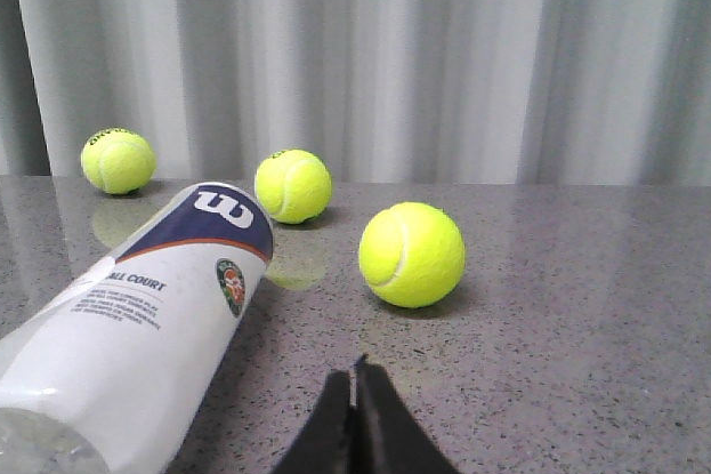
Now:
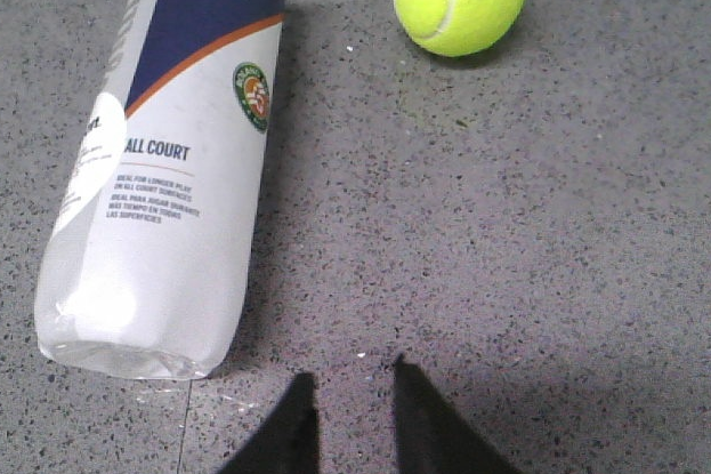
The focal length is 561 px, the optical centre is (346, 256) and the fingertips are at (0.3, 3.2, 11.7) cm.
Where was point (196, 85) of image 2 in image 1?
[185, 254]
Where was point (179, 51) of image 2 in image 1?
[176, 236]
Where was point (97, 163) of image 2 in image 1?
[77, 287]
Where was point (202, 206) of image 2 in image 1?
[164, 323]
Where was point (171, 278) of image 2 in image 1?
[115, 360]
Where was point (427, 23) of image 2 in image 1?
[385, 268]
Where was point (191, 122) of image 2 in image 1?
[173, 272]
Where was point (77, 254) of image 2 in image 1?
[29, 333]
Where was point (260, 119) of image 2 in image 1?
[233, 302]
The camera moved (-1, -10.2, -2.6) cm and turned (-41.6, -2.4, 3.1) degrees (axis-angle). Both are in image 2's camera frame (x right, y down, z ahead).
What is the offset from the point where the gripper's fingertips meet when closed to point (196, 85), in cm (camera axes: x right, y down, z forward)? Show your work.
Match in image 1: (185, 254)
Lens distortion: small
Without the rotation = (185, 254) rotated by (41.6, 2.4, -3.1) degrees = (149, -228)
Shift in y = -228 - 85 = -313 px
Pixels from centre = -228 - 256 = -484 px
Depth = (focal length · move down - pixels from centre · move ahead) / shift = (561 · (-10.2) - (-484) · (-2.6)) / (-313) = (-5722.2 - 1258.4) / (-313) = -6980.6 / (-313) = 22.3 cm
Right of the camera = (x - centre x) · depth / focal length = (196 - 346) · 22.3 / 561 = -6.0 cm
Down from the camera = (y - centre y) · depth / focal length = (85 - 256) · 22.3 / 561 = -6.8 cm
From the fingertips = (right, down, depth) - fingertips = (-6.0, -6.8, 22.3) - (0.3, 3.2, 11.7) = (-6.3, -10.0, 10.6) cm
Would closing now pinch that exact spot? no
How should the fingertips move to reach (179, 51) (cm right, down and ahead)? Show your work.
Match in image 1: (176, 236)
Lens distortion: small
Without the rotation = (176, 236) rotated by (41.6, 2.4, -3.1) degrees = (130, -259)
Shift in y = -259 - 51 = -310 px
Pixels from centre = -259 - 256 = -515 px
Depth = (focal length · move down - pixels from centre · move ahead) / shift = (561 · (-10.2) - (-515) · (-2.6)) / (-310) = (-5722.2 - 1339) / (-310) = -7061.2 / (-310) = 22.8 cm
Right of the camera ≈ -6.7 cm
Down from the camera ≈ -8.2 cm
From the fingertips = (right, down, depth) - fingertips = (-6.7, -8.2, 22.8) - (0.3, 3.2, 11.7) = (-7.0, -11.4, 11.1) cm
Would closing now pinch that exact spot? no
